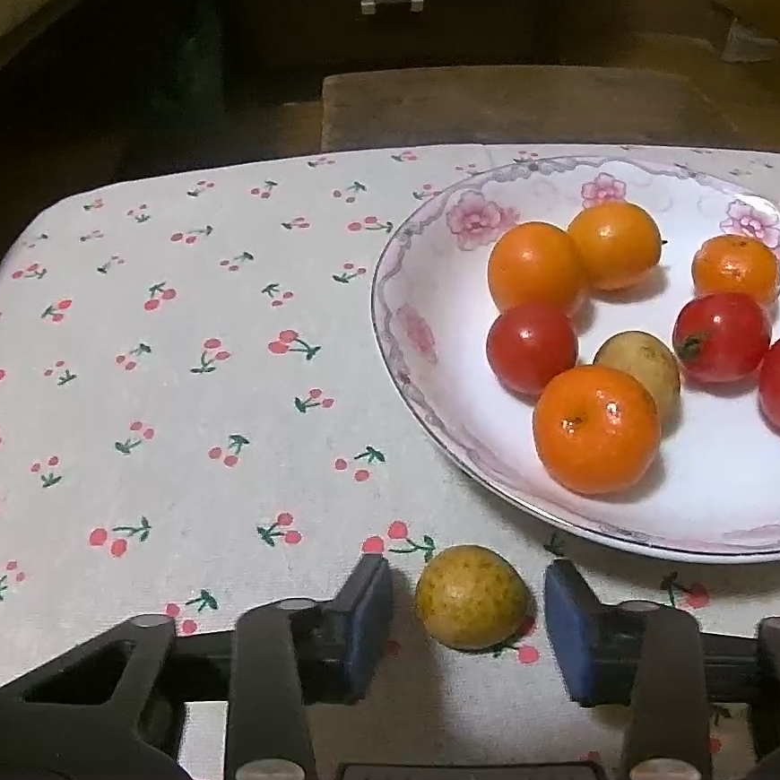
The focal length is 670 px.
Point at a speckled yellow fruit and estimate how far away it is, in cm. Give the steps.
Location: (635, 352)
Edge pixels: (611, 337), (679, 398)
Size in the image = √((679 - 611)² + (398 - 337)²) = 91 px
Physical size ≈ 2.6 cm
Distance from the camera = focal length × physical size / size in the image = 670 × 2.6 / 91 = 19.1 cm
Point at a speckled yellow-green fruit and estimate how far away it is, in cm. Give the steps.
Location: (471, 599)
Edge pixels: (435, 556), (504, 641)
Size in the image = √((504 - 435)² + (641 - 556)²) = 109 px
Physical size ≈ 2.6 cm
Distance from the camera = focal length × physical size / size in the image = 670 × 2.6 / 109 = 16.0 cm
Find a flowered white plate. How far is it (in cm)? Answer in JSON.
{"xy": [730, 490], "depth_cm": 18.5}
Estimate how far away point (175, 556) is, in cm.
16.9
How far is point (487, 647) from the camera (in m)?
0.16
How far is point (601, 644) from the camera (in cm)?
10.3
